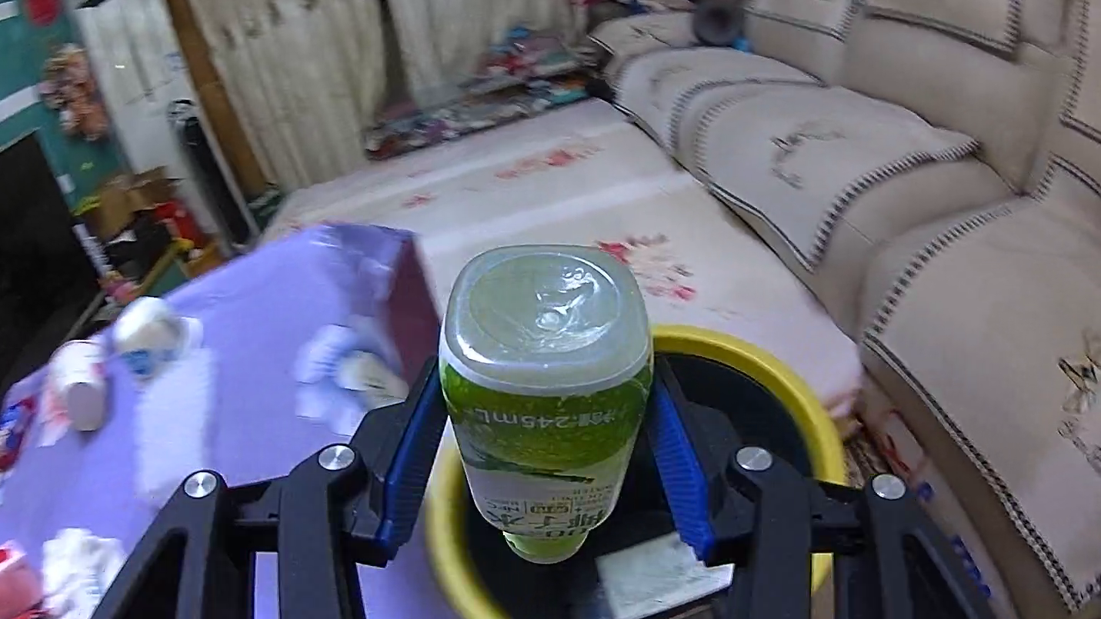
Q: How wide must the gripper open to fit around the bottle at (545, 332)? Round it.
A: About 2 in
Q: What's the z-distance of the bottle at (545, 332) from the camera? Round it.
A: About 4 in
